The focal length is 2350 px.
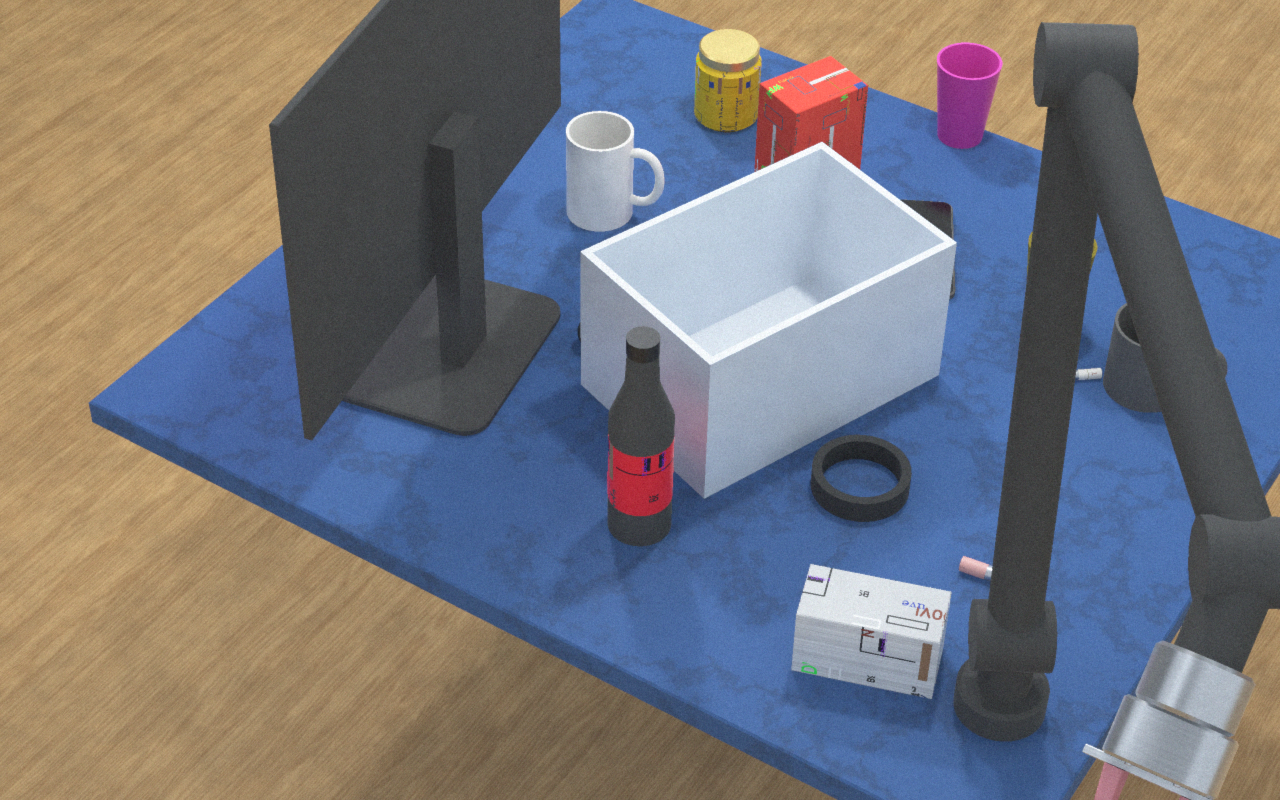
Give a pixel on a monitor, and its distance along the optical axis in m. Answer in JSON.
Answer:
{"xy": [413, 209], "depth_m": 2.188}

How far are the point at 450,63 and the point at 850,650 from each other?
65.3cm

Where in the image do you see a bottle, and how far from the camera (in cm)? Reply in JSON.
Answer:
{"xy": [641, 447], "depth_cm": 210.2}

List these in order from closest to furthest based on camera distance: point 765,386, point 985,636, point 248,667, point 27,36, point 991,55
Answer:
point 985,636 → point 765,386 → point 991,55 → point 248,667 → point 27,36

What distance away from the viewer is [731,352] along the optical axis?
2.133 meters

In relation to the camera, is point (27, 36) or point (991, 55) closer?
point (991, 55)

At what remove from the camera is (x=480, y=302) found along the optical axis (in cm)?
234.6

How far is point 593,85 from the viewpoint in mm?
2734

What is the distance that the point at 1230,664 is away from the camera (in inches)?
60.23

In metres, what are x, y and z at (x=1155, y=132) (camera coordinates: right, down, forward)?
(0.818, -0.424, 3.735)

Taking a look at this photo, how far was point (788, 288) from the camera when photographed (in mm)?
2462

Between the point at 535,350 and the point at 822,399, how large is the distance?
30.6 cm

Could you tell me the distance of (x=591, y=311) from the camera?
2.269 meters

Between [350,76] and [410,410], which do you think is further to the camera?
[410,410]

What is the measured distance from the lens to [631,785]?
276.0cm

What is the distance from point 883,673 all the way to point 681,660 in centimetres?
17.9

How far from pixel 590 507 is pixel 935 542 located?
1.067 ft

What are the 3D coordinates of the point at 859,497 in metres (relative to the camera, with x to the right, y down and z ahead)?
(0.206, 0.091, 2.205)

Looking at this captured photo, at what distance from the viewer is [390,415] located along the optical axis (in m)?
2.311
